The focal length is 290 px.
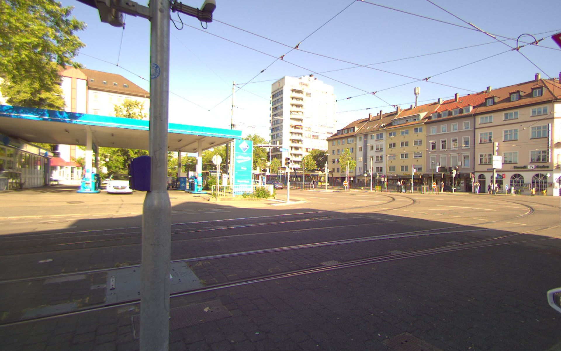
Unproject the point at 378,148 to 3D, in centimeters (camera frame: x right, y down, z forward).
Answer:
(2461, -719, 7416)

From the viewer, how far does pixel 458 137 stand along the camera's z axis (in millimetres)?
57303

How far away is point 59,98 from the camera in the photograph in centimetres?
4446

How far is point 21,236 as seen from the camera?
6297 millimetres

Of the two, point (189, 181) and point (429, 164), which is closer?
point (189, 181)

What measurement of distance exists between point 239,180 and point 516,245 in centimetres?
1585

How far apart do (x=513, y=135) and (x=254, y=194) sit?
52262 millimetres

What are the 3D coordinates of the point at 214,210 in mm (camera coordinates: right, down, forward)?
(-3009, 1374, 12710)

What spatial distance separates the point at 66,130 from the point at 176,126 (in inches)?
348

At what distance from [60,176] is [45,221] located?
4610cm

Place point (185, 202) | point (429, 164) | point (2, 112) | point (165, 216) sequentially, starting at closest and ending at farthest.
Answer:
point (165, 216) < point (185, 202) < point (2, 112) < point (429, 164)

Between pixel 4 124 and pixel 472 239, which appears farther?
pixel 4 124

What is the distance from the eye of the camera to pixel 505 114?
5048 centimetres

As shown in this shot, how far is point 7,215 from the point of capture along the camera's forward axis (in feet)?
36.0

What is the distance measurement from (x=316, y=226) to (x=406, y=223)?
3.07m

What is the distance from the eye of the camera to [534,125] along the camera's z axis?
155ft

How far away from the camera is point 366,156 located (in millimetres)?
78109

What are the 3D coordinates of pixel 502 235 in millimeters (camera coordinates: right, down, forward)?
(5687, 1425, 7432)

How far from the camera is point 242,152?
19875 mm

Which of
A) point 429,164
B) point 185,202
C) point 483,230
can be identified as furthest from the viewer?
point 429,164

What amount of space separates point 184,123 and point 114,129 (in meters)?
5.31

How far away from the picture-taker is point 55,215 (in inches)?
434

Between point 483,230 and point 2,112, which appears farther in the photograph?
point 2,112
